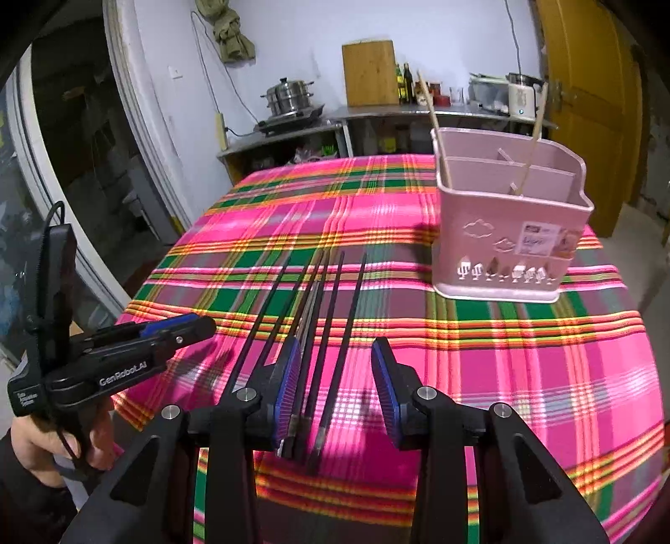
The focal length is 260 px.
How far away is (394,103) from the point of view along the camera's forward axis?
1.215 metres

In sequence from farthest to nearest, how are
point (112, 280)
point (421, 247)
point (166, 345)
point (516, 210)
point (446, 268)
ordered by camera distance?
point (112, 280) > point (421, 247) > point (446, 268) > point (516, 210) > point (166, 345)

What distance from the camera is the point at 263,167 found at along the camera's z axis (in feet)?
4.667

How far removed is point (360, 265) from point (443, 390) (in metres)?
0.167

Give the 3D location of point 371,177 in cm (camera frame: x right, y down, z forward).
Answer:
(7.4, -20.0, 46.6)

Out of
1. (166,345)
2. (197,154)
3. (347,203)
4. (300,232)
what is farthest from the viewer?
(197,154)

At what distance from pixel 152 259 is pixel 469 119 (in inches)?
106.29

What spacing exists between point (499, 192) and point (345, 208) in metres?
0.248

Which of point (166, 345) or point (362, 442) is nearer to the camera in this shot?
point (166, 345)

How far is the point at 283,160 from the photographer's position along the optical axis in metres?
1.407

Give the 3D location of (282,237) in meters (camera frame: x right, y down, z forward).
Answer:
(-0.075, -0.063, 0.369)

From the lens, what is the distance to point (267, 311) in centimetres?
27.4

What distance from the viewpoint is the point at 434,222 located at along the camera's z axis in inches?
12.77

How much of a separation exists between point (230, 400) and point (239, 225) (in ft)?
1.347

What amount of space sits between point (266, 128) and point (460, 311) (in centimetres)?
135.3

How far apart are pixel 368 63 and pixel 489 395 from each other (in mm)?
1661

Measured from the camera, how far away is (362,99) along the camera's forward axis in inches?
50.16

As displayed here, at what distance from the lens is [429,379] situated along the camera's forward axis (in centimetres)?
18.2

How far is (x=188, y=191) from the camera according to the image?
116.8cm

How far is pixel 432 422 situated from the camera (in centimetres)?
6.5

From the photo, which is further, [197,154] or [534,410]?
[197,154]

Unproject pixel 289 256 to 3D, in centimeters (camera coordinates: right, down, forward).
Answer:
(-5.8, -3.2, 33.6)

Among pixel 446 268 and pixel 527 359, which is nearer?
pixel 527 359
